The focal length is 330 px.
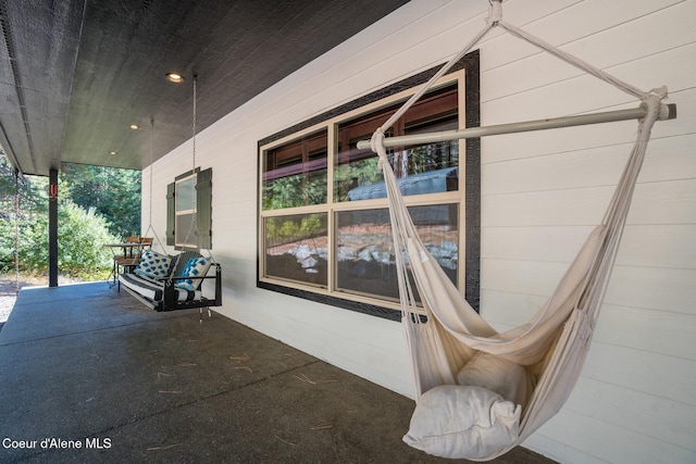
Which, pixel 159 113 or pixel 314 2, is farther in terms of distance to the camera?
pixel 159 113

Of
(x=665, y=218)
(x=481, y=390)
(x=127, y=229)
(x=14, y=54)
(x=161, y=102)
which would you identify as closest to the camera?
(x=481, y=390)

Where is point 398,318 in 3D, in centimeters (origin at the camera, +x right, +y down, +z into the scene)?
(34, 58, 225)

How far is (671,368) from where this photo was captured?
4.42 ft

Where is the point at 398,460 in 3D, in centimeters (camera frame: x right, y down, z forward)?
(25, 112, 164)

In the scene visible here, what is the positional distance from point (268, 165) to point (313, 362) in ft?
6.87

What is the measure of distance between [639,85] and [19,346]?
5.01m

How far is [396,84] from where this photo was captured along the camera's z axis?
233 centimetres

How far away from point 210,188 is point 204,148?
2.19 feet

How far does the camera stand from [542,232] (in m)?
1.68

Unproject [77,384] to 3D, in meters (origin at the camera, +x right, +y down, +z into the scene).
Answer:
(-1.93, 1.09, 2.39)

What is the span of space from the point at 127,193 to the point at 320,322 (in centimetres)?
1516

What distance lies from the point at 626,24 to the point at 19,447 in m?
3.50

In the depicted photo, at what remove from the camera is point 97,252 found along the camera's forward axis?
9836 millimetres

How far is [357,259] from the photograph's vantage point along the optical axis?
2662 mm

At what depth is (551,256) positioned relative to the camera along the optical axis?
1.65 m

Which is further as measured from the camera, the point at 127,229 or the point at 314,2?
the point at 127,229

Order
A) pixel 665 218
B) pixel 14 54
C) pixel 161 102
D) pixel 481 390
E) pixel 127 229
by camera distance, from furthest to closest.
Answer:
pixel 127 229, pixel 161 102, pixel 14 54, pixel 665 218, pixel 481 390

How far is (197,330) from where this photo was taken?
12.4 feet

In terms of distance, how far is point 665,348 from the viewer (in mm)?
1362

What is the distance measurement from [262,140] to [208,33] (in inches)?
49.7

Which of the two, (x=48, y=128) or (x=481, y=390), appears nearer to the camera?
(x=481, y=390)

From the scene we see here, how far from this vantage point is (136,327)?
386cm
